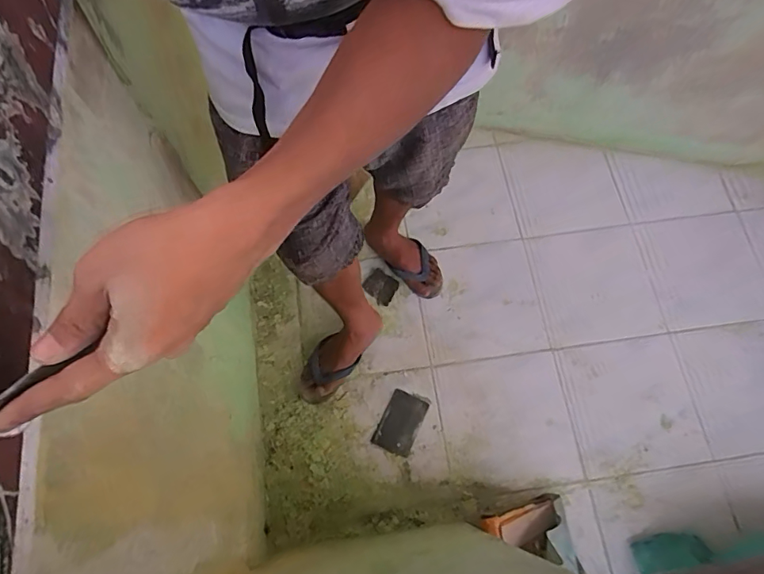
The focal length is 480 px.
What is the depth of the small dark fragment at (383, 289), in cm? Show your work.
Opposite edges: (364, 279), (392, 299)
Actual size ≈ 8.9 cm
Size in the image = √((392 - 364)² + (299 - 279)²) = 34 px
Distance from the camera = focal length · actual size / size in the image = 480 · 8.9 / 34 = 125.6 cm
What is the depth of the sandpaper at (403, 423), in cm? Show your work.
Opposite edges: (413, 394), (388, 452)
Actual size ≈ 14.9 cm
Size in the image = √((413 - 388)² + (452 - 394)²) = 63 px
Distance from the camera = focal length · actual size / size in the image = 480 · 14.9 / 63 = 113.5 cm
